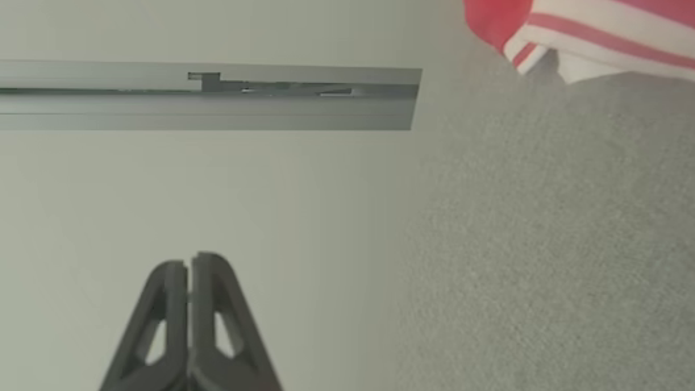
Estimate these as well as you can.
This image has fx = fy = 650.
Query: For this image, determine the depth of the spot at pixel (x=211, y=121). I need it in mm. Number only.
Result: 687
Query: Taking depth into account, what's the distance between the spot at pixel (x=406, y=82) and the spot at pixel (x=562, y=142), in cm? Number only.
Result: 46
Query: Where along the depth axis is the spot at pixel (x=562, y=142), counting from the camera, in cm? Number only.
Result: 27
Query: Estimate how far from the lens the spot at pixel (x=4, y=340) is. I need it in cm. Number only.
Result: 75
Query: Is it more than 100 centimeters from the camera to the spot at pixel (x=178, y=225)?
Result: No
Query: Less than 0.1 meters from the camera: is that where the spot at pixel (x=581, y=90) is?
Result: No
